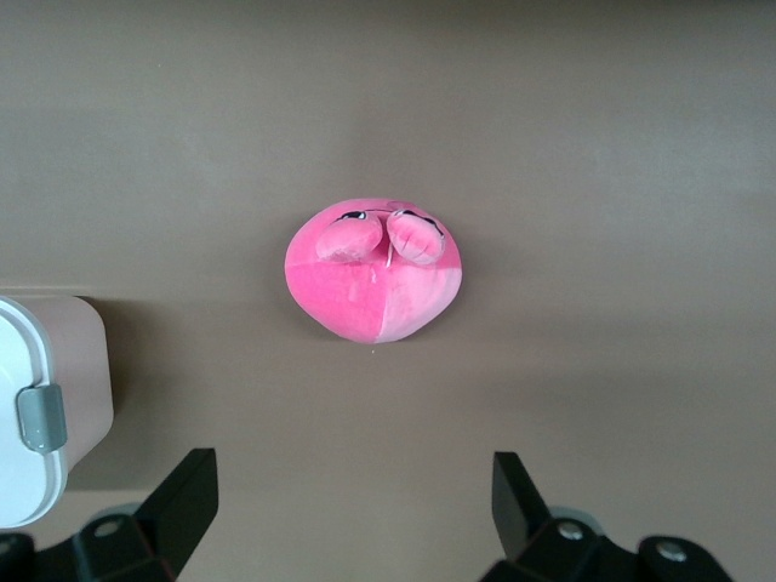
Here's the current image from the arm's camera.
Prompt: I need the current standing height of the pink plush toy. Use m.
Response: ~0.184 metres

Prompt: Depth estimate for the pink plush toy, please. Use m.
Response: ~0.436 metres

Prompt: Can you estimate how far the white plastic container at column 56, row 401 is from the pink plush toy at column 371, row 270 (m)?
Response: ~0.332 metres

